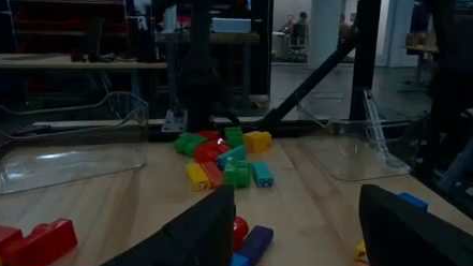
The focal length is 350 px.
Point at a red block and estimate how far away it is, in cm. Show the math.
Position in the image: (35, 251)
Endpoints: (31, 234), (49, 263)
Apparent span = sqrt((49 - 31)^2 + (263 - 234)^2) = 34 px
True span: about 3.6 cm
Depth = focal length * true span / apparent span = 350 * 3.6 / 34 = 37.1 cm
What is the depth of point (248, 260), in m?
0.34
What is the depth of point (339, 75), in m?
0.83
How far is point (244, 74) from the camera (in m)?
3.42
